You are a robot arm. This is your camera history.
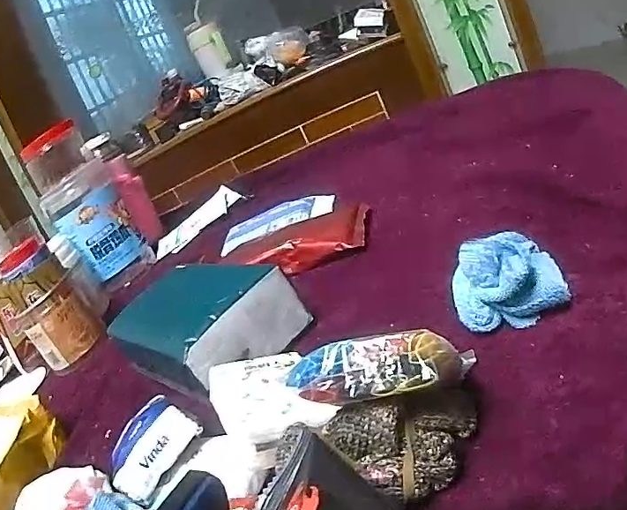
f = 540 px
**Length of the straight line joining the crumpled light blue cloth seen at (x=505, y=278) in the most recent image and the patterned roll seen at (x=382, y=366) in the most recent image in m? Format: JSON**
{"answer_m": 0.098}

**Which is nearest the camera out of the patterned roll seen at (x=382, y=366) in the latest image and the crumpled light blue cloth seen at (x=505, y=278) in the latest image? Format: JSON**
{"answer": "patterned roll"}

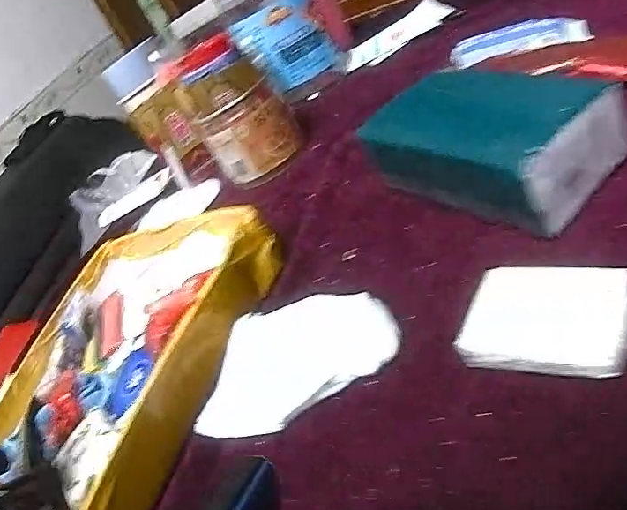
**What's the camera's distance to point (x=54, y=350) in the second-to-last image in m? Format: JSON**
{"answer_m": 0.529}

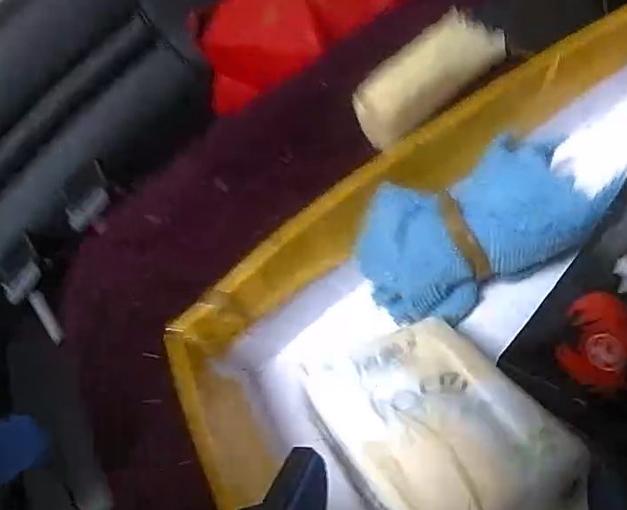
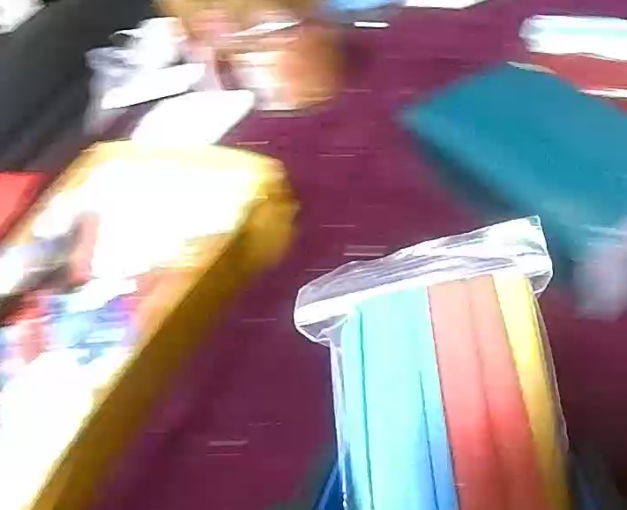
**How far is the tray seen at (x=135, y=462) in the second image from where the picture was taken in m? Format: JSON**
{"answer_m": 0.266}

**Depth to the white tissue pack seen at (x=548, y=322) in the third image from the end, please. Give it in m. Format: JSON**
{"answer_m": 0.204}

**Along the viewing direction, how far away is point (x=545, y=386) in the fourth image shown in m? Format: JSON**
{"answer_m": 0.104}

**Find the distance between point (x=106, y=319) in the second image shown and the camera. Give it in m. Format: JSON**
{"answer_m": 0.432}

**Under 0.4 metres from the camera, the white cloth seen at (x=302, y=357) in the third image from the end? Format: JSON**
{"answer": true}

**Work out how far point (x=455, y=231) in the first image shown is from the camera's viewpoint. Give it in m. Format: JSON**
{"answer_m": 0.382}

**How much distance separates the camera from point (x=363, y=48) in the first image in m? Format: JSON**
{"answer_m": 1.235}

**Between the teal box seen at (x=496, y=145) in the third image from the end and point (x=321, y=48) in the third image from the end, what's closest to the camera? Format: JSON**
{"answer": "teal box seen at (x=496, y=145) in the third image from the end"}

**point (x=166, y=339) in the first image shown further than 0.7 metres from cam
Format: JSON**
{"answer": false}

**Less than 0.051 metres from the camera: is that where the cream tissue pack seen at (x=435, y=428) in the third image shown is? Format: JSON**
{"answer": false}

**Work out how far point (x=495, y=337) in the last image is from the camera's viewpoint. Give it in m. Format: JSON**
{"answer_m": 0.112}

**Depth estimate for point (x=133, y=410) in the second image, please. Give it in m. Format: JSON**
{"answer_m": 0.273}

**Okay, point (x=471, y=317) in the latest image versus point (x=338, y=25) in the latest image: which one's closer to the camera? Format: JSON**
{"answer": "point (x=471, y=317) in the latest image"}

